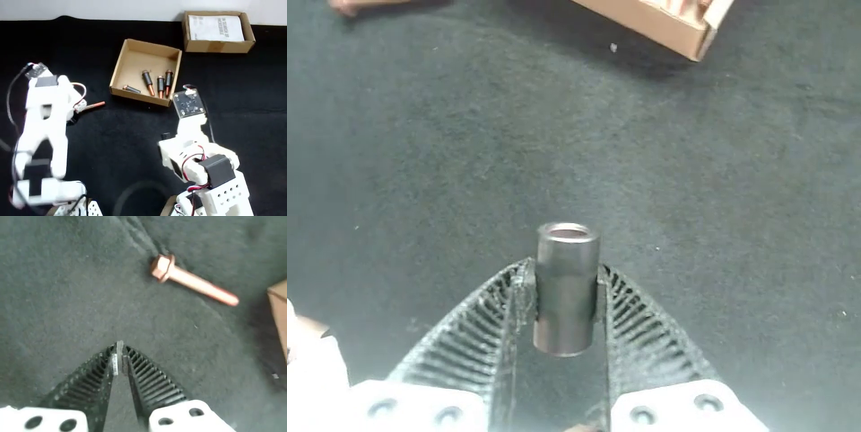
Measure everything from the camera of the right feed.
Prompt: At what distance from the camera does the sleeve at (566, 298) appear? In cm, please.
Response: 12.1cm

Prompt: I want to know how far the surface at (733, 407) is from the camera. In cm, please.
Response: 7.5cm

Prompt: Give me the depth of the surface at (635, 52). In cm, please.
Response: 25.3cm

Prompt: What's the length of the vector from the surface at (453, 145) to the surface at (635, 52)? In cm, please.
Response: 12.9cm

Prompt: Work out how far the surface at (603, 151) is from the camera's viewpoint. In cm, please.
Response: 25.0cm

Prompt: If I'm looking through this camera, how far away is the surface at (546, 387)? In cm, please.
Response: 23.9cm

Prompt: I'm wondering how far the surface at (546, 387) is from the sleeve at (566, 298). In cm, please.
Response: 14.1cm

